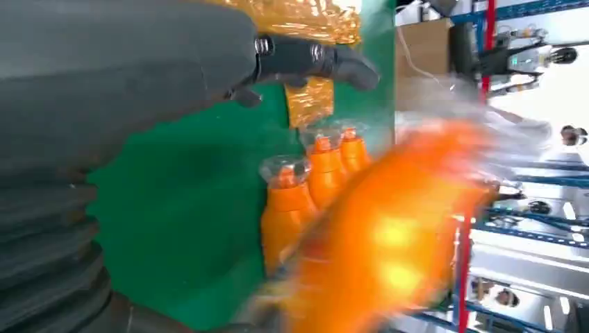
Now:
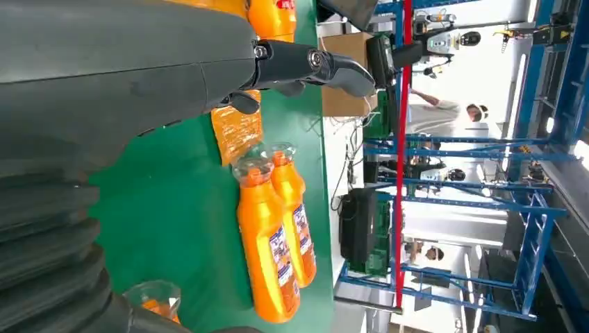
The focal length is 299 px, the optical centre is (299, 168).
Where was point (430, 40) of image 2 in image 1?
[512, 57]
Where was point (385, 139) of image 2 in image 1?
hidden
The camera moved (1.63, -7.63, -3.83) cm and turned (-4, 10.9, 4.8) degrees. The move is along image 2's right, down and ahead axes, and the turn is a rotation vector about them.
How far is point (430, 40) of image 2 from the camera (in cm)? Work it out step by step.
Same point in image 1: (512, 57)
Lens distortion: small
Without the rotation = (512, 57) rotated by (4, -10.9, -4.8) degrees = (431, 32)
Shift in y = 32 - 40 = -8 px, too small to triangulate
Depth by eye: about 345.9 cm
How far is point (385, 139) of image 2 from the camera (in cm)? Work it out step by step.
Same point in image 1: hidden, so can't triangulate
Depth by eye: about 245.4 cm
